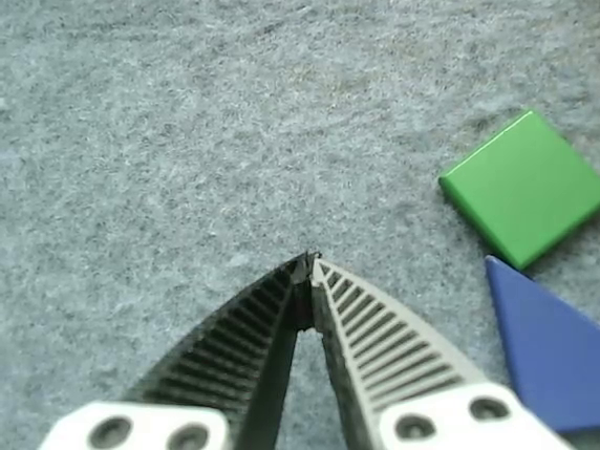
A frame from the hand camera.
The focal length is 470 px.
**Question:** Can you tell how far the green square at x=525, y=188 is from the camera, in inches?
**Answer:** 5.3 inches

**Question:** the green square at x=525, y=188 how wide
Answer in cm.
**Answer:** 3.6 centimetres

